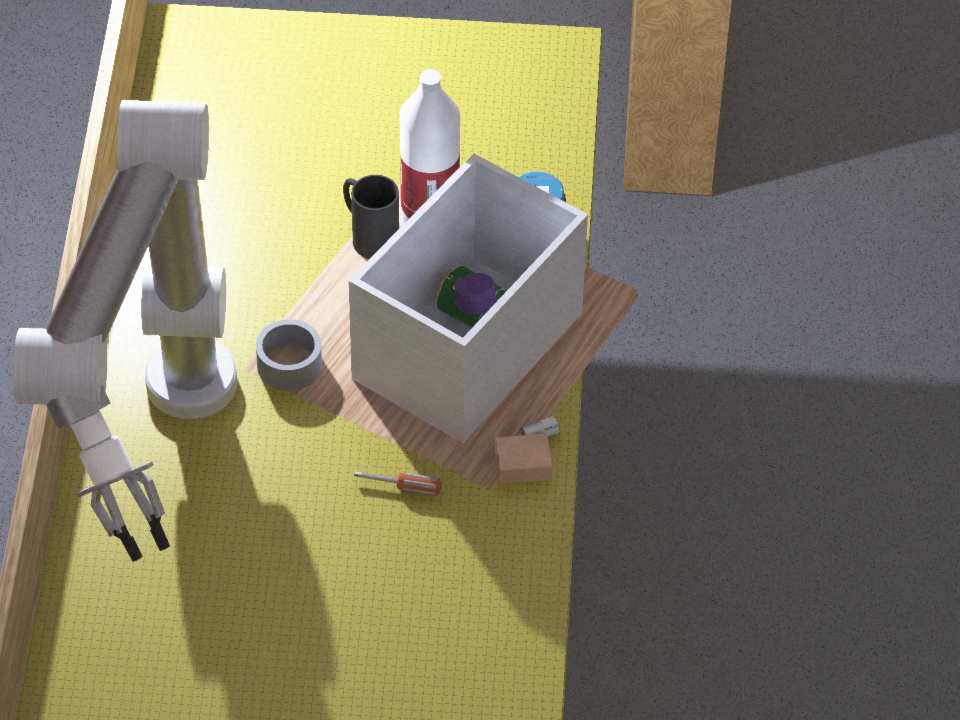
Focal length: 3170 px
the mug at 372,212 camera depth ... 4.67 m
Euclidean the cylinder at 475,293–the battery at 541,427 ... 0.22 m
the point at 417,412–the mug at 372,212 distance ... 0.32 m
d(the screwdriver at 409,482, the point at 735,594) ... 1.14 m
